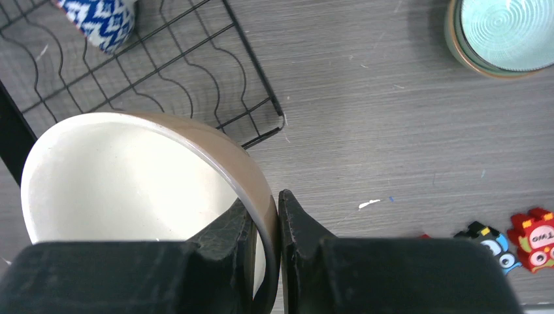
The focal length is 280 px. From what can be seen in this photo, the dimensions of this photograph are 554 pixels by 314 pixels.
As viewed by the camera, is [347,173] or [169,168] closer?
[169,168]

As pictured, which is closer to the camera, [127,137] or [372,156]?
[127,137]

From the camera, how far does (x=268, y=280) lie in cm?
10.4

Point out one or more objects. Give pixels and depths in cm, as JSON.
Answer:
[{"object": "tan bowl", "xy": [130, 176], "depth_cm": 15.1}, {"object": "mint bowl", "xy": [500, 33], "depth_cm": 25.3}]

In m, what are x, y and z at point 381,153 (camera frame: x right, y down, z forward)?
(0.133, -0.009, 0.345)

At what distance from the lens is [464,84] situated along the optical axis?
32.9 centimetres

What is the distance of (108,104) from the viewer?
0.344m

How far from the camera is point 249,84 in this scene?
1.115 ft

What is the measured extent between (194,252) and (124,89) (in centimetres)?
36.3

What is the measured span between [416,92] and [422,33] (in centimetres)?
6.6

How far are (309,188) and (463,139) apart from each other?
0.195 metres

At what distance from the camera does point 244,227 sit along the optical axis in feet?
0.299

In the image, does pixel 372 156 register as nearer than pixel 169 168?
No

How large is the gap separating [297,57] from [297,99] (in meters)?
0.048

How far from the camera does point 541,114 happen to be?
0.330 m

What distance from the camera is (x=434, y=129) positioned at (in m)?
0.338

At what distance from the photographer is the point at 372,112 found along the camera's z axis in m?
0.339

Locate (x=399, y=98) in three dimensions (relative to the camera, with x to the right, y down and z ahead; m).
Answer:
(0.150, -0.074, 0.335)
